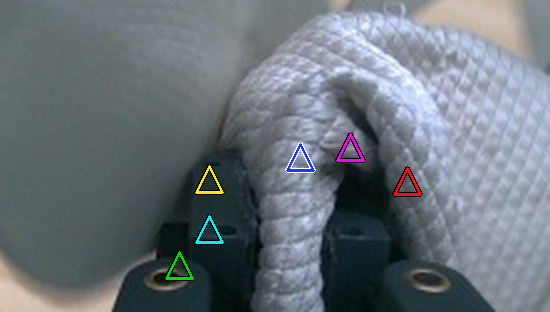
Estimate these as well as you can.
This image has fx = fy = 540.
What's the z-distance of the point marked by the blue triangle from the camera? It's about 8.7 cm away.
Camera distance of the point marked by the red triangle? It's 8.8 cm away.
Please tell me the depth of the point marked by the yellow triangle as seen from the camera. About 9.2 cm.
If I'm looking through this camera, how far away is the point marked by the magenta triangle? It's 8.9 cm away.
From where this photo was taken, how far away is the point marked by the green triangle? Around 7.3 cm.
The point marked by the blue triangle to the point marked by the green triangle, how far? Best guess: 2.7 cm.
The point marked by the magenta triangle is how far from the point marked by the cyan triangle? It comes to 2.7 cm.
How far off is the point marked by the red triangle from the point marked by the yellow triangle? Straight line: 3.2 cm.
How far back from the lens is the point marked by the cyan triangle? Roughly 7.9 cm from the viewpoint.
